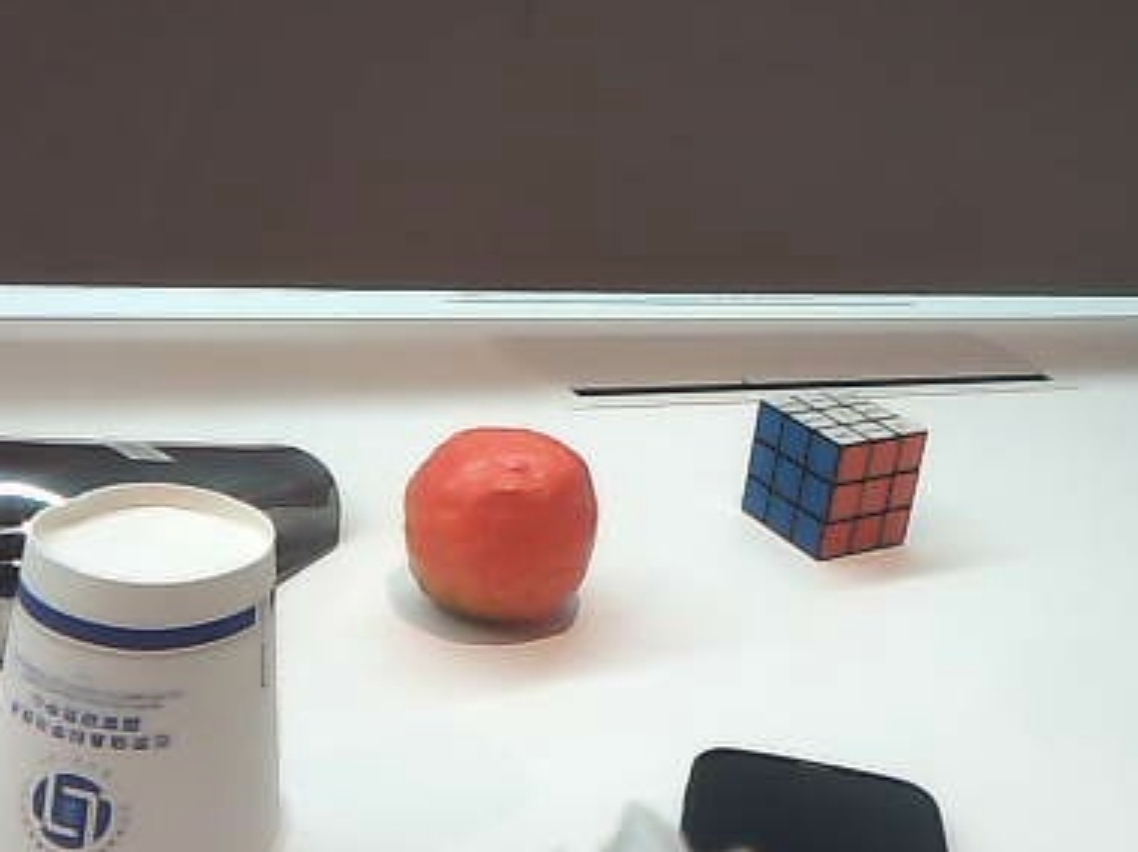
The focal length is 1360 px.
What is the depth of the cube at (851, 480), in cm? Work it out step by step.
Actual span ≈ 7.8 cm
Opposite edges: (747, 462), (913, 491)
Span in the image = √((913 - 747)² + (491 - 462)²) = 169 px
Depth = focal length × actual span / span in the image = 1360 × 7.8 / 169 = 62.8 cm
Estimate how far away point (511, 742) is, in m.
0.44
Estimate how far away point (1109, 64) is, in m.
1.02
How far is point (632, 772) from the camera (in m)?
0.44
